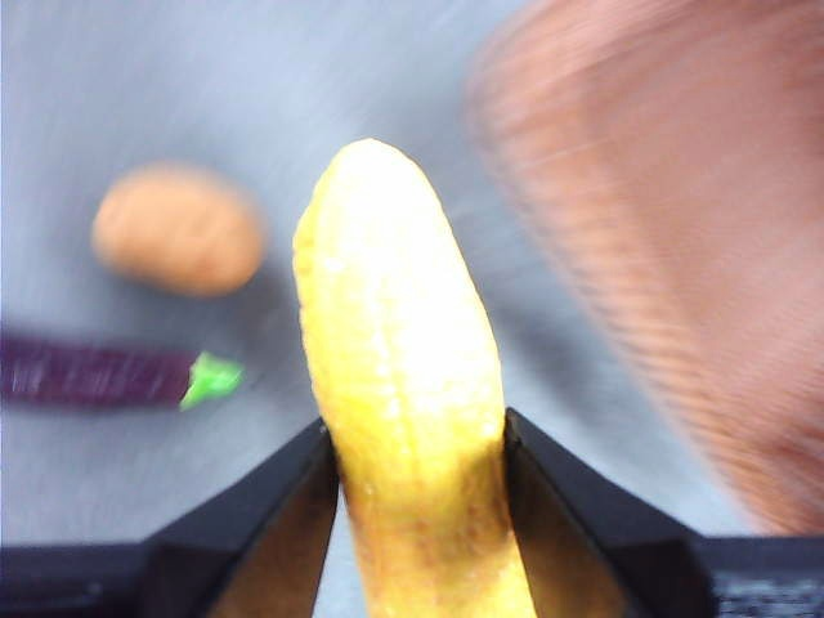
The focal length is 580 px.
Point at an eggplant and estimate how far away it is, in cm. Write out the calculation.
Pixel: (46, 372)
Edge pixels: (115, 406), (122, 348)
Size in pixels = sqrt((122 - 115)**2 + (406 - 348)**2) = 58 px
Real size ~ 3.1 cm
Depth = focal length * real size / size in pixels = 580 * 3.1 / 58 = 31.0 cm
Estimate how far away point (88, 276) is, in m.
0.355
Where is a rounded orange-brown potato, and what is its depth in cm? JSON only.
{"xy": [173, 228], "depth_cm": 32.3}
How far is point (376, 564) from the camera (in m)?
0.125
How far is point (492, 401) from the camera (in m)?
0.124
